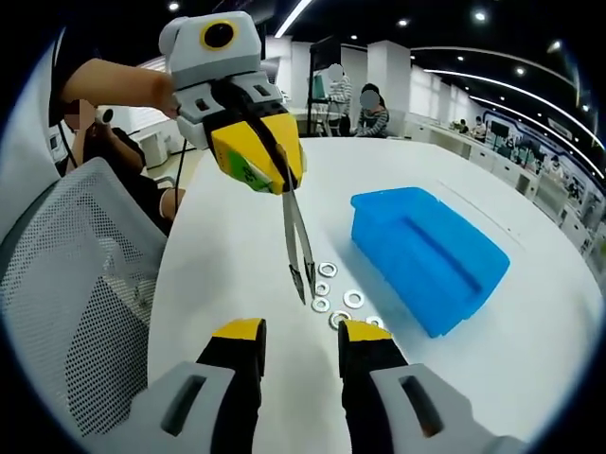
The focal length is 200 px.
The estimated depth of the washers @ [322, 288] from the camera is seven inches.
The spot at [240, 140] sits four inches from the camera.
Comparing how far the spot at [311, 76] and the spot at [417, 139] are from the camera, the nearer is the spot at [311, 76].
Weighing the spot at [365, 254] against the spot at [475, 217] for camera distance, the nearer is the spot at [365, 254].
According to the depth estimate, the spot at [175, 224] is ten inches from the camera.
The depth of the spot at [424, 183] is sixteen inches.
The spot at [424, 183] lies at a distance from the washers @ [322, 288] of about fifteen inches.
